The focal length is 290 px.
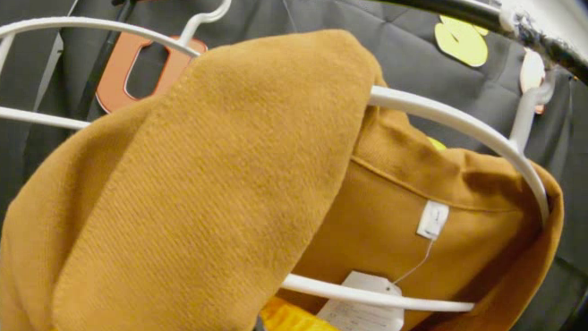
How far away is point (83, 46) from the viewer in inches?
22.91

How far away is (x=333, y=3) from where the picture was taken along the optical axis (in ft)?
1.994

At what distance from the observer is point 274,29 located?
2.014 feet

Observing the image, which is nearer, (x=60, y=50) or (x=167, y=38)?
(x=167, y=38)

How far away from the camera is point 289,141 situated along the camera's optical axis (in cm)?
6.5

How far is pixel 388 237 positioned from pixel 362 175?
34mm

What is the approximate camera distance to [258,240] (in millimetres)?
63

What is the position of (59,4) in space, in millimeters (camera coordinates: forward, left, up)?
(496, 619, 554)

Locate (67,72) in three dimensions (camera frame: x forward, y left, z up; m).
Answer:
(0.590, 0.612, 0.314)

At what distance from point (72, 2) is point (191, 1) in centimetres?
38.6

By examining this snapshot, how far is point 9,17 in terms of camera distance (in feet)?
1.229

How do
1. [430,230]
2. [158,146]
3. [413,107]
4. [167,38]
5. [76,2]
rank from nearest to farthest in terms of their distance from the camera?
[158,146] < [413,107] < [430,230] < [167,38] < [76,2]

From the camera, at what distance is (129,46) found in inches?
23.31

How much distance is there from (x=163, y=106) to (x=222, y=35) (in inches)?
25.97

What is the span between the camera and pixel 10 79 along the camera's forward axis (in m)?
0.462

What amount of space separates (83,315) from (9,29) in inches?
6.47

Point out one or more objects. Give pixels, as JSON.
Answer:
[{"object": "white hanger", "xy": [461, 124]}]

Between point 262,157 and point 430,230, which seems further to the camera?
point 430,230
